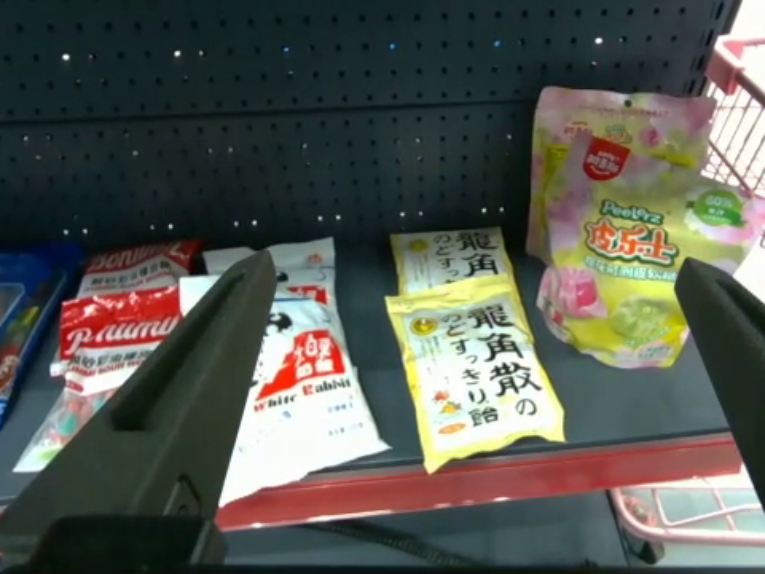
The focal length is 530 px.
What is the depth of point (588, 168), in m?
0.45
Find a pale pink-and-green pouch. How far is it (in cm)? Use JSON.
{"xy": [623, 224], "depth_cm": 43.0}
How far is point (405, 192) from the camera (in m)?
0.58
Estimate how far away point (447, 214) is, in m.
0.61
